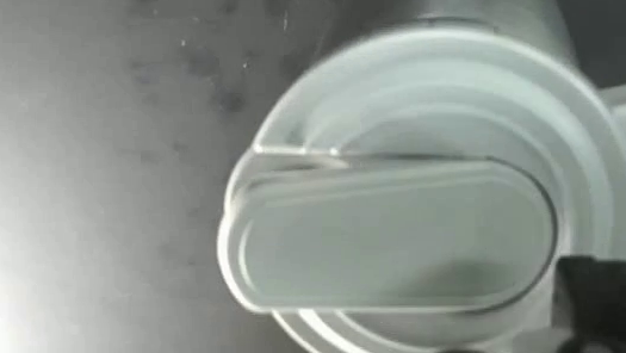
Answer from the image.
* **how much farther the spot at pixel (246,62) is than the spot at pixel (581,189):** 25.5 cm.
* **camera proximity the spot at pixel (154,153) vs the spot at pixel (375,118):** The spot at pixel (375,118).
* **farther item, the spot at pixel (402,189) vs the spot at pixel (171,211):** The spot at pixel (171,211).
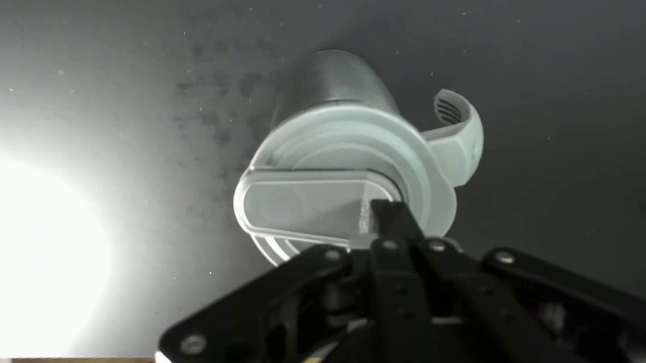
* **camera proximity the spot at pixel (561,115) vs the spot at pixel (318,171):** The spot at pixel (318,171).
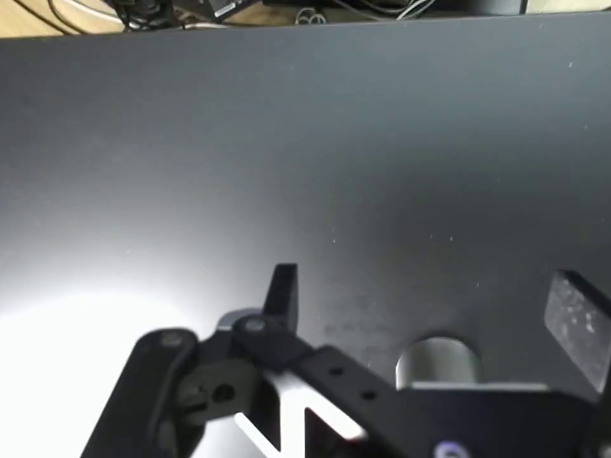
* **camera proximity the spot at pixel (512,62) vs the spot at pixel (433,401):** The spot at pixel (433,401).
